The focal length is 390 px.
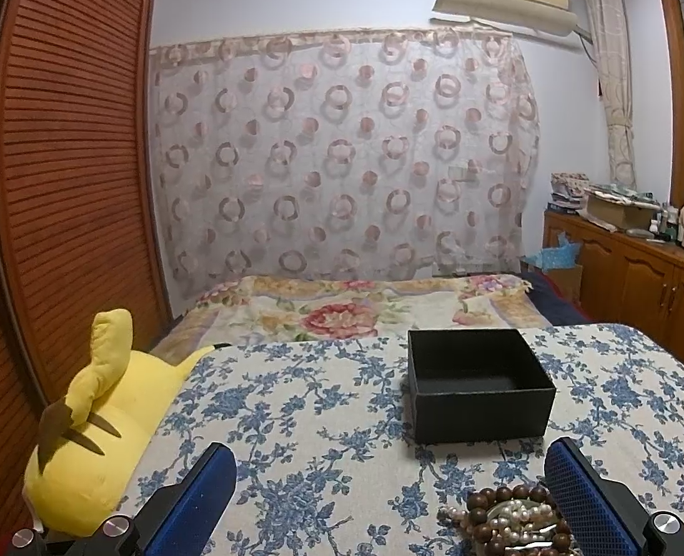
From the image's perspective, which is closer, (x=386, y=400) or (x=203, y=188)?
(x=386, y=400)

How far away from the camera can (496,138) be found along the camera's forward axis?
2.083m

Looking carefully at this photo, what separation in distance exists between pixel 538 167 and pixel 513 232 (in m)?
0.467

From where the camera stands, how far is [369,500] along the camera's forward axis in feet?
0.862

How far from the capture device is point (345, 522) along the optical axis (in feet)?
0.799

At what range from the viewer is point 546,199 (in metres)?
2.220

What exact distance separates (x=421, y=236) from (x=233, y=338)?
147.6 centimetres

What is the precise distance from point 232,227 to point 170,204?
43.3 cm

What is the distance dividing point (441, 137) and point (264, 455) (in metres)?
2.146

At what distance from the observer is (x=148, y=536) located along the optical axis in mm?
61

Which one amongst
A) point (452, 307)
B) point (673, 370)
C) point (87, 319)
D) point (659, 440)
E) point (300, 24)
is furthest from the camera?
point (300, 24)

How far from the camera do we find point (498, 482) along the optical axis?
0.262 metres

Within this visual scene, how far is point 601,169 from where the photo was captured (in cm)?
201.1

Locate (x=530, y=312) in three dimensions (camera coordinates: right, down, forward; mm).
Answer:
(671, 110, 1252)

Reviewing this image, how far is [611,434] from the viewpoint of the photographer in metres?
0.289

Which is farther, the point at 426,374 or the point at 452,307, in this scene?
the point at 452,307

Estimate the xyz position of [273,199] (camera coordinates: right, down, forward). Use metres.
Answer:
(-0.400, -0.461, 2.193)
